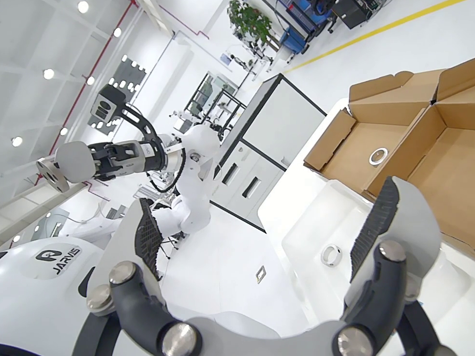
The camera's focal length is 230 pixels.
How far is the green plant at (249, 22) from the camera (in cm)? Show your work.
Real span ≈ 101.1 cm
Endpoints: (227, 9), (269, 33)
Span in pixels = √((269 - 227)² + (33 - 9)²) = 48 px
Depth = focal length × real span / span in pixels = 230 × 101.1 / 48 = 484.4 cm
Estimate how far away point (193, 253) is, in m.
4.176
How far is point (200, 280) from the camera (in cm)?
332.3
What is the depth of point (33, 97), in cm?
381.7
